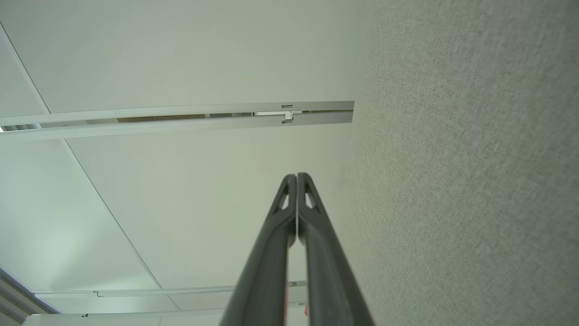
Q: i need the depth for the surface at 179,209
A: 950 mm
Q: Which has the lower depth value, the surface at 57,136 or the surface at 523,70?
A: The surface at 523,70
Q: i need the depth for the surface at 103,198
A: 898 mm
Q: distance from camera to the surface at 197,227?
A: 1014 mm
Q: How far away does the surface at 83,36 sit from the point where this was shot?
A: 585 mm
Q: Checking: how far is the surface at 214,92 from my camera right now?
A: 698 mm
